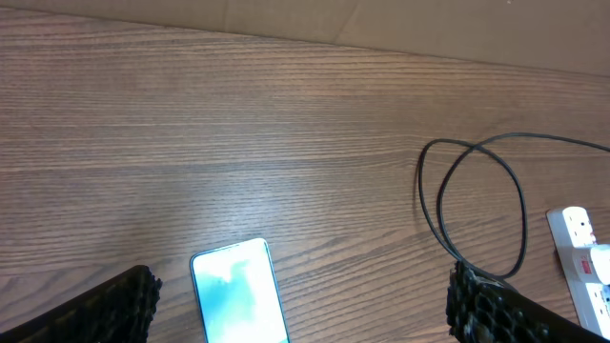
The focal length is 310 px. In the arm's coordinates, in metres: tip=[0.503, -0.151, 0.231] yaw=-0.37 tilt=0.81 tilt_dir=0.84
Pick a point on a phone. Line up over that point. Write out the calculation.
Phone: at (233, 277)
Spot straight below the gripper: (222, 267)
Offset right in the picture ≈ 0.011 m
Offset up in the picture ≈ -0.009 m
Picture right, in the arm's axes = (cos(yaw), sin(yaw)) = (cos(-0.37), sin(-0.37)) = (0.932, -0.362)
Picture up, in the arm's axes = (-sin(yaw), cos(yaw)) = (0.362, 0.932)
Move = offset right · picture right + offset up · picture up = 0.011 · (0.932, -0.362) + (-0.009) · (0.362, 0.932) = (0.007, -0.012) m
New position = tip + move = (0.503, -0.151) + (0.007, -0.012) = (0.510, -0.163) m
Distance to move = √(0.007² + (-0.012)²) = 0.014 m
Lined up before moving (within 0.02 m)? 0.014 < 0.02, so yes
